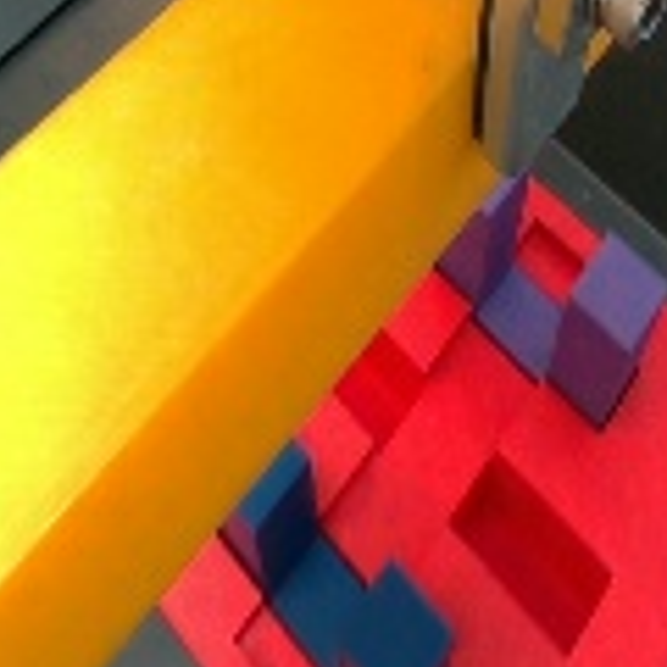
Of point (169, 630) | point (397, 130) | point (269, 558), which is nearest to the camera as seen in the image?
point (397, 130)

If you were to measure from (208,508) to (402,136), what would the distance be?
0.052 m

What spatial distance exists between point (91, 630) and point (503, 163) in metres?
0.081

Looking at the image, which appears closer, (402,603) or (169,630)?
(402,603)

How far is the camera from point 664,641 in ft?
1.140

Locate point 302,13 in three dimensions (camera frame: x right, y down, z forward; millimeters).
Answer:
(-5, -39, 139)

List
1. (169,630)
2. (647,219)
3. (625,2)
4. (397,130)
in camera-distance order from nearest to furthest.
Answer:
(625,2), (397,130), (169,630), (647,219)

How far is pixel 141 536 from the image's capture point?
126mm

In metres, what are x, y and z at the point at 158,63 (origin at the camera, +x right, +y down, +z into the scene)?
(-0.027, -0.032, 0.134)

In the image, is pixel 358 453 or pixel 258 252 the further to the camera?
pixel 358 453

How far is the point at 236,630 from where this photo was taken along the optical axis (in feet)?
1.176

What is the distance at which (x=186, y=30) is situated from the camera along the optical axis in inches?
5.38

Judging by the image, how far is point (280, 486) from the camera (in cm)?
32.2

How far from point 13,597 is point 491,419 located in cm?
30.7

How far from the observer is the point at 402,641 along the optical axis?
30.1 centimetres

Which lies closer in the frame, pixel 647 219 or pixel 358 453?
pixel 358 453

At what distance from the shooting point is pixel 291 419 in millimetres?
146

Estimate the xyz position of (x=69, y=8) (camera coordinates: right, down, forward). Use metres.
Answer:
(-0.170, -0.158, 0.554)

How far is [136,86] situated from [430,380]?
0.285m

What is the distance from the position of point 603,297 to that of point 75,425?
0.269 metres

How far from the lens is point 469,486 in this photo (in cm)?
38.6

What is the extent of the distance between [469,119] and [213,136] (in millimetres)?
44

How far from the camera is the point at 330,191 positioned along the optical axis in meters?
0.127
